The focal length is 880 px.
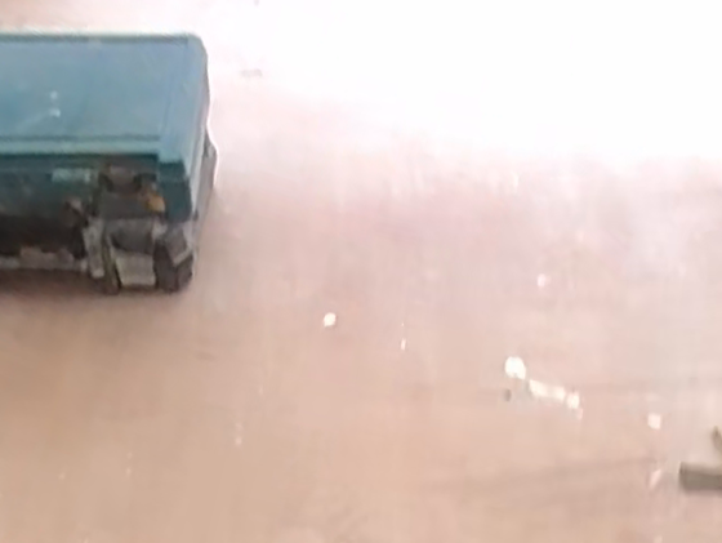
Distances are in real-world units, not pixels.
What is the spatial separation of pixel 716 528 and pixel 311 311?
682 millimetres

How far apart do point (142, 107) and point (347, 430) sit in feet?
1.811

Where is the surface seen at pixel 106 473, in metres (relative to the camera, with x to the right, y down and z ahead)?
(-0.331, 0.270, 1.187)

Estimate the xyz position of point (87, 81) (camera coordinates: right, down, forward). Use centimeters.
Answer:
(-39.7, -27.5, 138.4)

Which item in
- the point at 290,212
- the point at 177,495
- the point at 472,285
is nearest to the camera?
the point at 177,495

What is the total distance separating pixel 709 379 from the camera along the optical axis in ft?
4.218

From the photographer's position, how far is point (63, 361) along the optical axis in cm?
132.5

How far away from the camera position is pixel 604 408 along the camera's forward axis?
1.253m

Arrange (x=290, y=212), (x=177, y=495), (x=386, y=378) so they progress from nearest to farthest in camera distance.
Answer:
(x=177, y=495) < (x=386, y=378) < (x=290, y=212)

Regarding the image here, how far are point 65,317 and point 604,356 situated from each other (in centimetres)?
82.1

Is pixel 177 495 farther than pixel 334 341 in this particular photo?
No

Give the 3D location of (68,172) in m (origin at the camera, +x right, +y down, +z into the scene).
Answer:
(-0.397, -0.133, 1.288)

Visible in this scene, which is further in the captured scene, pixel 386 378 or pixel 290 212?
pixel 290 212

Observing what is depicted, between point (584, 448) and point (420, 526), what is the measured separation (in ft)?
0.876

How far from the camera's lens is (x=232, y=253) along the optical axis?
146.7 centimetres

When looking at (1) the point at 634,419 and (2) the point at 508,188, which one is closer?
(1) the point at 634,419

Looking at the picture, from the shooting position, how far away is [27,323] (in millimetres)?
1380

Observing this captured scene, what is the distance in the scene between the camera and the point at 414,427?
123.6 centimetres

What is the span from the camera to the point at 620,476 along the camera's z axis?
3.830 feet

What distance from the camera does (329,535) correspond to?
110.8 centimetres

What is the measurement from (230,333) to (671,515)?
70.1cm

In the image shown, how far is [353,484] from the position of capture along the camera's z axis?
116.4 centimetres

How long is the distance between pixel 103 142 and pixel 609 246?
31.67 inches
